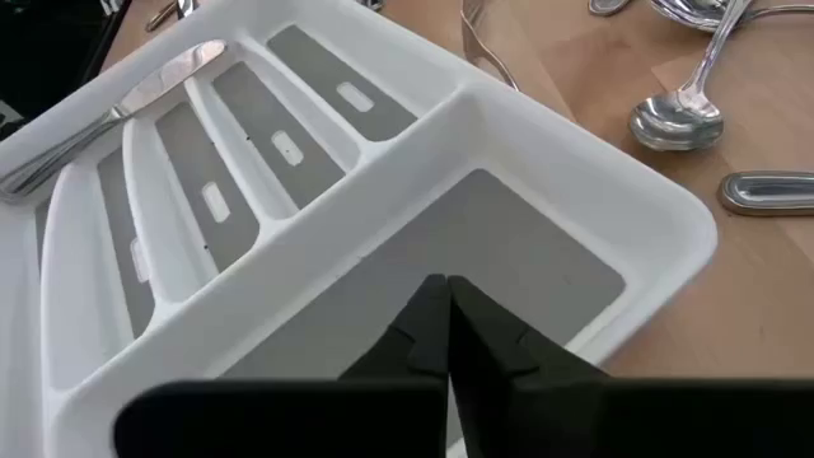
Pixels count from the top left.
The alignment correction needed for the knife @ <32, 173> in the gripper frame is 12.5 inches left and 0.8 inches down.
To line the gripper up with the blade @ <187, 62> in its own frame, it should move 7.8 inches left and 2.5 inches up.
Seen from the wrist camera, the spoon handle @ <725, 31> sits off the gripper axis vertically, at 3.0 inches up.
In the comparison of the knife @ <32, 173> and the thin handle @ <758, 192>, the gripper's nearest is the thin handle.
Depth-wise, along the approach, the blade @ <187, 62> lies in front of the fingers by 11.1 inches.
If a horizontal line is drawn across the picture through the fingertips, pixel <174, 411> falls below it.
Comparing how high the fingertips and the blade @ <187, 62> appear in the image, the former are lower.
